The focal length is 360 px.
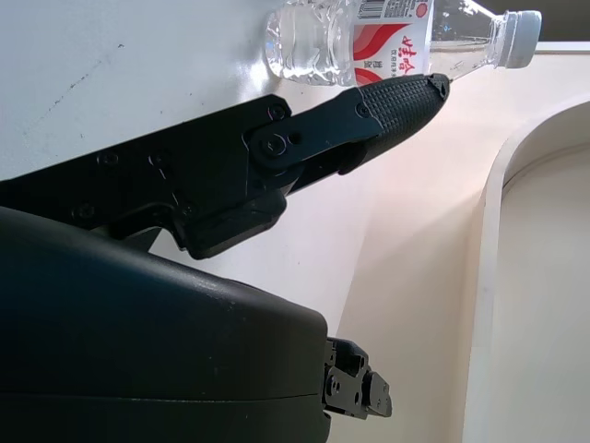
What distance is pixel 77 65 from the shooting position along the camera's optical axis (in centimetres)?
14.1

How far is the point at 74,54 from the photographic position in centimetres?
13.9

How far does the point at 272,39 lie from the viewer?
25.6 centimetres

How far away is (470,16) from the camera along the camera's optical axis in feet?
0.679

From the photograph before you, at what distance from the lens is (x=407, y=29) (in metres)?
0.211

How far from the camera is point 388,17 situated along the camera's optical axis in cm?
21.4

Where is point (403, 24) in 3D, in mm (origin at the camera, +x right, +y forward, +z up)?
(59, 211, 116)

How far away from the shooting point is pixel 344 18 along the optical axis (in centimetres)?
22.6

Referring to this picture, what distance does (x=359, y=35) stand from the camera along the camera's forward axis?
0.734 ft

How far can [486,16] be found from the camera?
20.7 centimetres
